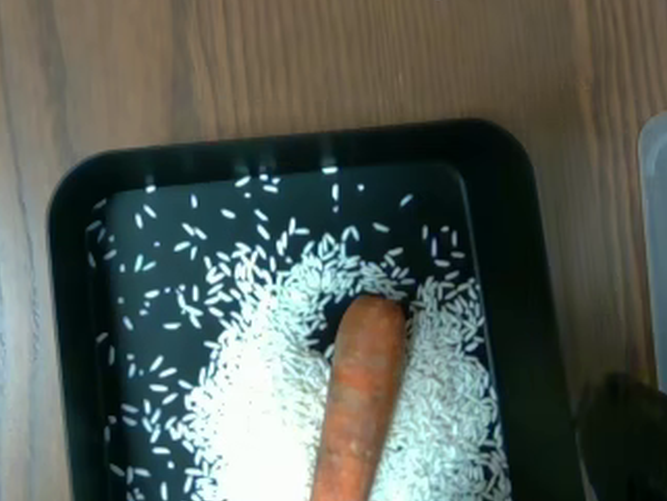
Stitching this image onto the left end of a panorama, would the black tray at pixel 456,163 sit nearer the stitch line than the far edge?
Yes.

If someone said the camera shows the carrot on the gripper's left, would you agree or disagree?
Disagree.

